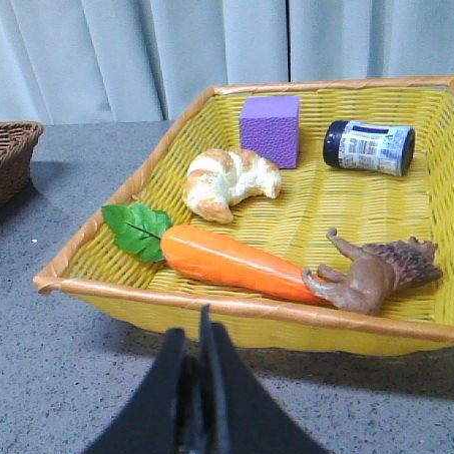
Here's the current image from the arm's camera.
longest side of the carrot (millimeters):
115
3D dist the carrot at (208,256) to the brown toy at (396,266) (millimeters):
131
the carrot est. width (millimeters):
32
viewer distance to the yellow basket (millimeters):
402
